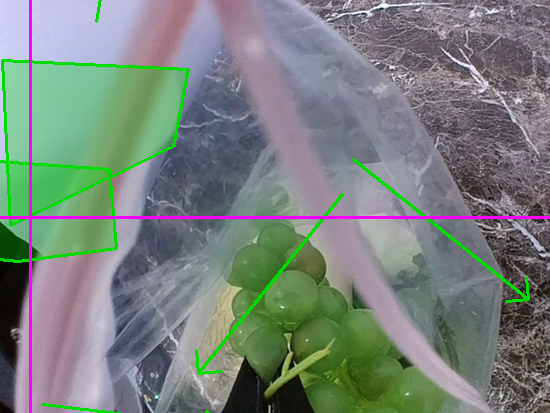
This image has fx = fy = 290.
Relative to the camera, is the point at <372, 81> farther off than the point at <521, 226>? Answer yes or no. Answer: Yes.
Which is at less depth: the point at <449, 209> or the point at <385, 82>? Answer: The nearer one is the point at <449, 209>.
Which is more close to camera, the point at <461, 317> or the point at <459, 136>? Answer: Should be the point at <461, 317>.
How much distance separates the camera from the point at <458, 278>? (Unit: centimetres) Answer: Somewhere near 22.4 centimeters.
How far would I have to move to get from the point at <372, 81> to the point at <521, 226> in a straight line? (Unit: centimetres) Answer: 24.1 centimeters
